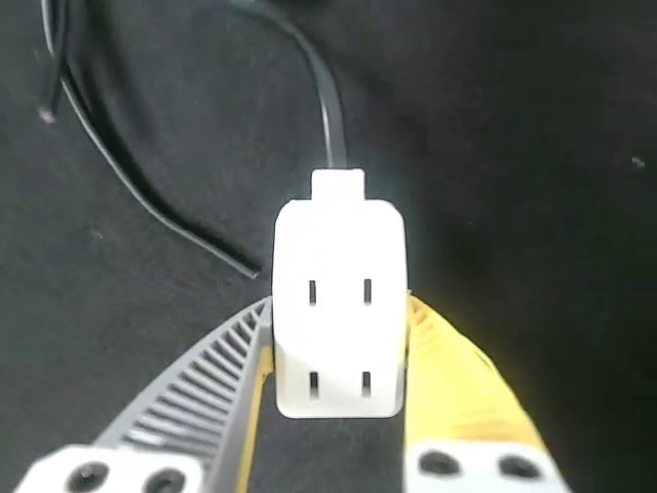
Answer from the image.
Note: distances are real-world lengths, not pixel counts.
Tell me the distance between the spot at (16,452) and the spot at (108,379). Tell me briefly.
Best guess: 1.8 inches.

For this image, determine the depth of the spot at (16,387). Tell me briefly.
6.4 inches, roughly.

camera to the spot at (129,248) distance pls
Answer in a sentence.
Its depth is about 6.0 inches.

